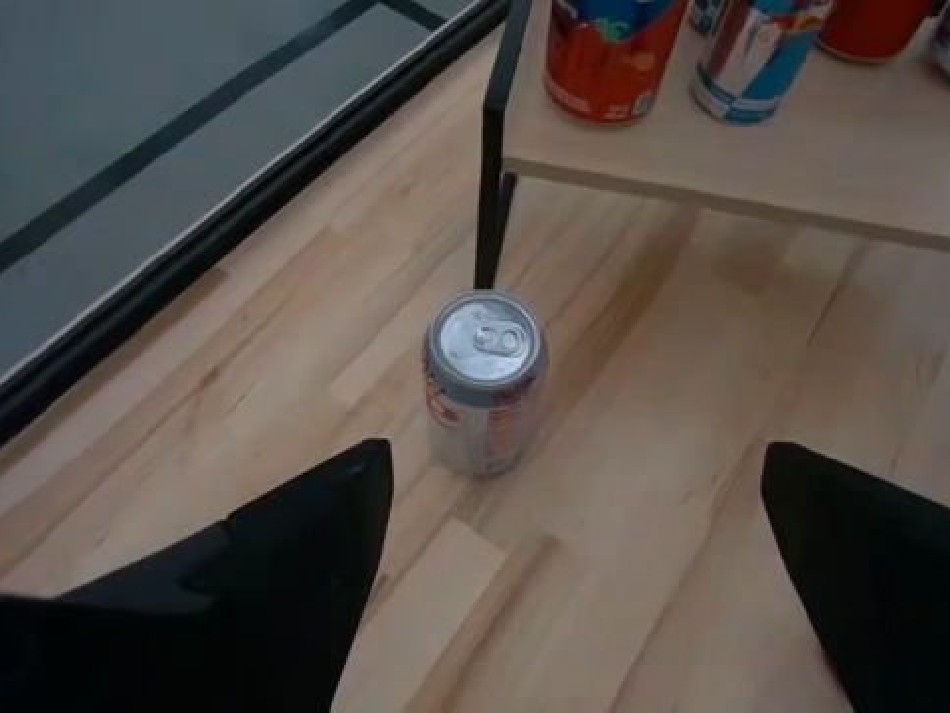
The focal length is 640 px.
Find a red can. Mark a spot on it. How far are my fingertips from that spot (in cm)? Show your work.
Where the fingertips would meet: pixel (584, 474), depth ≈ 11.0 cm
Red can: pixel (610, 36), depth ≈ 30.2 cm
Ahead = object depth - fingertip depth = 30.2 - 11.0 = 19.2 cm
Right of the fingertips ≈ 3.0 cm
Down from the fingertips ≈ -17.3 cm
Distance = √(ahead² + right² + down²) = √(19.2² + 3.0² + (-17.3)²) = 26.0 cm
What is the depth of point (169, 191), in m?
1.587
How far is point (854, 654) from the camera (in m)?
0.083
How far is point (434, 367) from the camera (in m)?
0.311
